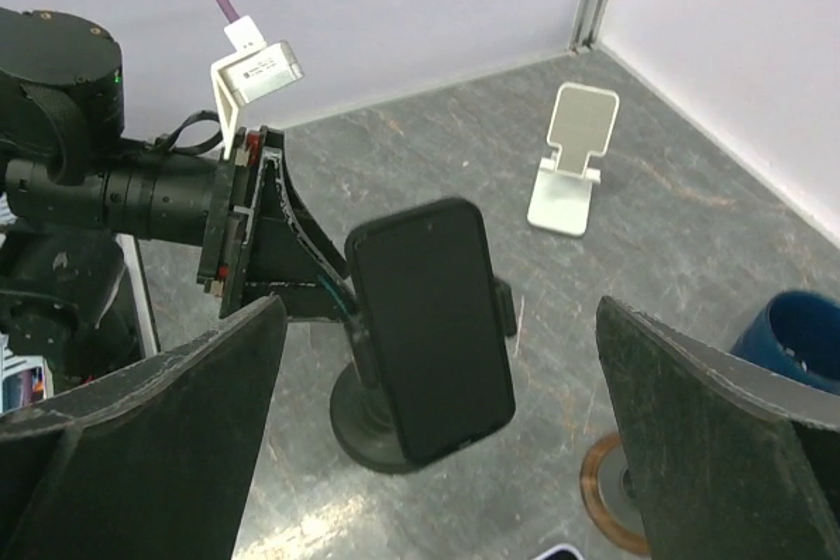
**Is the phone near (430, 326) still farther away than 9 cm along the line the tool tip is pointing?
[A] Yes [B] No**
B

